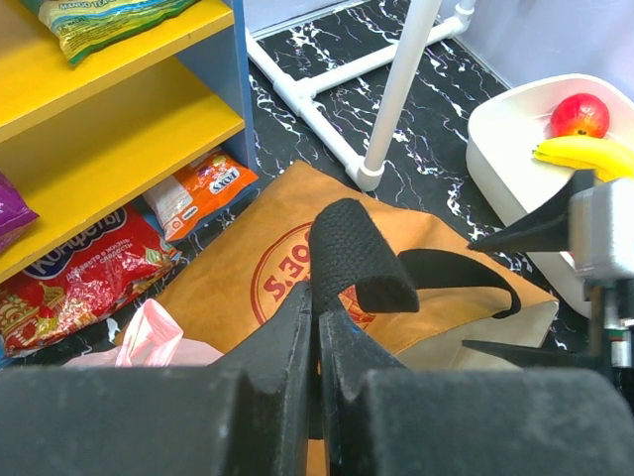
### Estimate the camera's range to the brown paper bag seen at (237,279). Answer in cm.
48.7

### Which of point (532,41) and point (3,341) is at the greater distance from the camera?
point (532,41)

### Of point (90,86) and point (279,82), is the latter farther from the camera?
Yep

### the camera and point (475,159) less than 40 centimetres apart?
Nope

